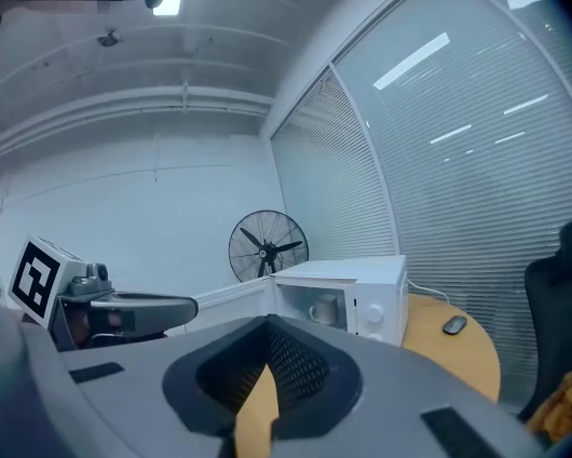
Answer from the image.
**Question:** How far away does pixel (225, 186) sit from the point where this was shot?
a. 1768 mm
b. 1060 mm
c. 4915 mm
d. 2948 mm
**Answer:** a

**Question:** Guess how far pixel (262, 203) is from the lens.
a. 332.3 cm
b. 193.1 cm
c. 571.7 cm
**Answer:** b

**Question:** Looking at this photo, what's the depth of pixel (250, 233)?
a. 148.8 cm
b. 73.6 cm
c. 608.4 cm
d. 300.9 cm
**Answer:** a

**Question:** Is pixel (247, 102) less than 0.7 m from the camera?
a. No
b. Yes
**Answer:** a

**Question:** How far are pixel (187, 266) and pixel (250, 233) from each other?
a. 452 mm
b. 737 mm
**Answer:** b

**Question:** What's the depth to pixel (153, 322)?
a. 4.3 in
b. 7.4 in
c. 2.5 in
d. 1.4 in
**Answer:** a

